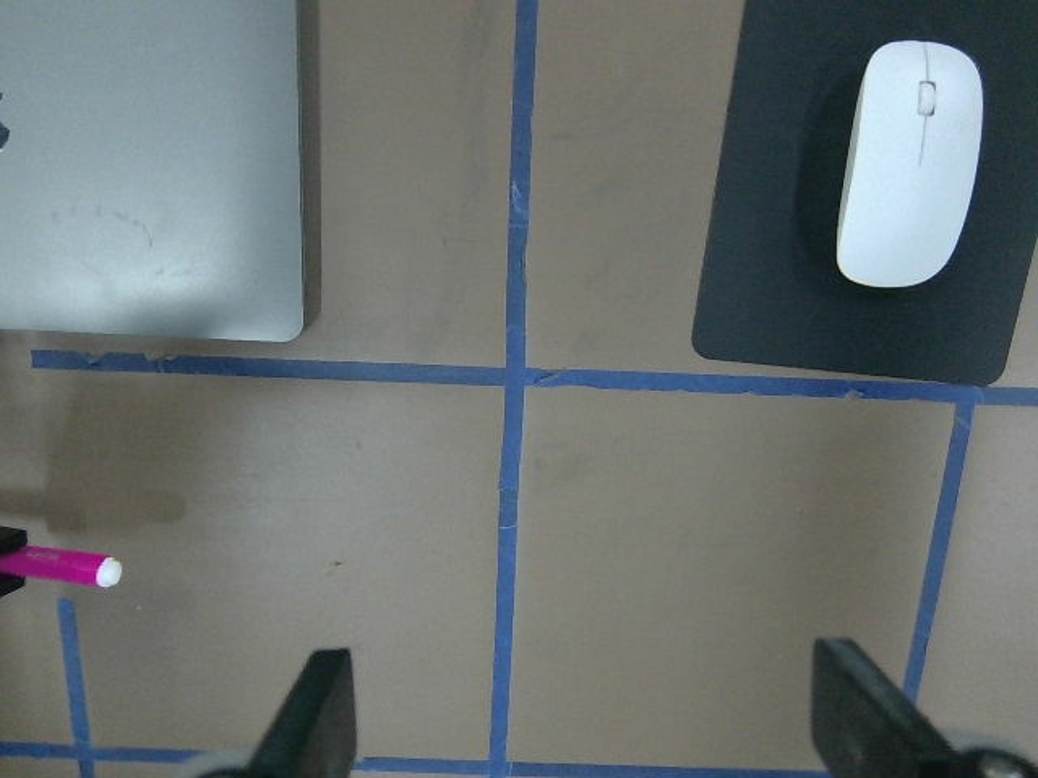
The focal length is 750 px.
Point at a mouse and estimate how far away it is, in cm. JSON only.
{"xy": [910, 174], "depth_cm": 34.4}
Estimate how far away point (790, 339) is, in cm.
38.8
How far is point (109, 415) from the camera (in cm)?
39.7
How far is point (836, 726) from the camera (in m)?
0.134
